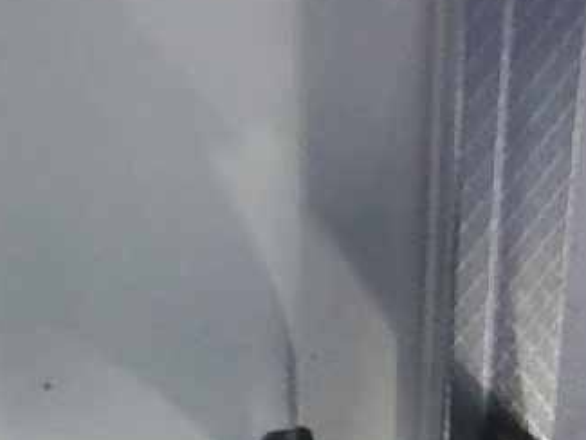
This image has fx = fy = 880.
How far off is the spot at pixel (71, 336) from whoever took this picture? Don't use digits.
Answer:
five inches
Estimate the distance between the camera and the spot at pixel (64, 177). Don't use digits.
Answer:
five inches
does the spot at pixel (410, 47) sit further than 2 inches away from the lens
(Y/N)
Answer:
Y
